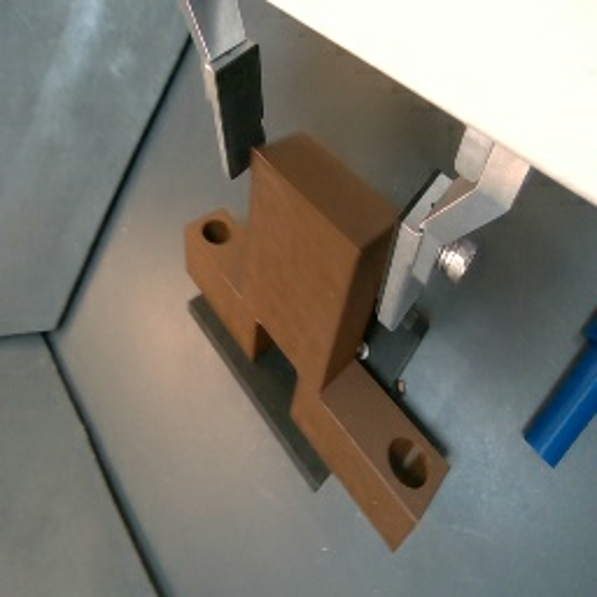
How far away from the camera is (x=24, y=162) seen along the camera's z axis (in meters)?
0.314

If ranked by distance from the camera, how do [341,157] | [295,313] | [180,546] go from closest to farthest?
[295,313]
[341,157]
[180,546]

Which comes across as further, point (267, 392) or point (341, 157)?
point (341, 157)

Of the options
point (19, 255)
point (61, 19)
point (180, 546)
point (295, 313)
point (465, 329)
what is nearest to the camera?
point (295, 313)

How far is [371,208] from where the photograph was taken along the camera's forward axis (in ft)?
0.482

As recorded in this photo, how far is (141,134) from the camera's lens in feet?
1.055

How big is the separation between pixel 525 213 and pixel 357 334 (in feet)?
0.336

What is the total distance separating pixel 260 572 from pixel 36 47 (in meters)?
0.349

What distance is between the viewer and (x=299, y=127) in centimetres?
25.7

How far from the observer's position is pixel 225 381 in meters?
0.264

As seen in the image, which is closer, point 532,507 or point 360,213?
point 360,213

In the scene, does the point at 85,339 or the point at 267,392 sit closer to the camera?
the point at 267,392

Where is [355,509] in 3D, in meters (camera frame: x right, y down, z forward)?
(0.038, 0.094, 0.213)

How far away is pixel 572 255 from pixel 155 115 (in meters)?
0.321

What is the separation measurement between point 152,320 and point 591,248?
29.3cm

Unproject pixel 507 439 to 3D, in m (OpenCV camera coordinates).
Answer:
(0.109, 0.054, 0.183)

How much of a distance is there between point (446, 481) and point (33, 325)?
1.212 ft

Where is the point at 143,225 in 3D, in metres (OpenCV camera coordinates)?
(-0.131, -0.048, 0.320)

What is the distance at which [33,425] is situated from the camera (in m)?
0.316

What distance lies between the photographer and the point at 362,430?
174 millimetres

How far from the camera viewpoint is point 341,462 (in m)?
0.181

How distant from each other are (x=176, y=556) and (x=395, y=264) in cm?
24.3

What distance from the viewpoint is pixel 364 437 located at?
0.172 m
